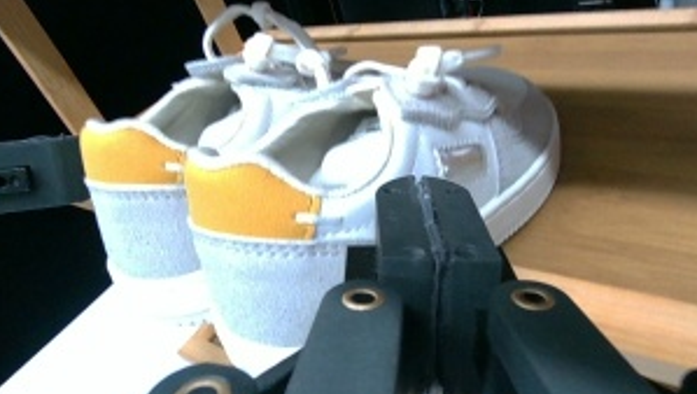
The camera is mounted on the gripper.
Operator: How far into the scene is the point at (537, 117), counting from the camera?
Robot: 16.9 centimetres
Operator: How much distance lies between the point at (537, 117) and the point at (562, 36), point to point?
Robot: 15.2 centimetres
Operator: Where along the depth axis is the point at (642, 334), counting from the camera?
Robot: 13.3 centimetres
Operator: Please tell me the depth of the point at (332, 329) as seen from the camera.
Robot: 6.2 centimetres
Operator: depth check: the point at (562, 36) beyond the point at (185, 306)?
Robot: yes
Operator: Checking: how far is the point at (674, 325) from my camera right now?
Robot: 13.3 centimetres
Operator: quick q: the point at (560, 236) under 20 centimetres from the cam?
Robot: yes
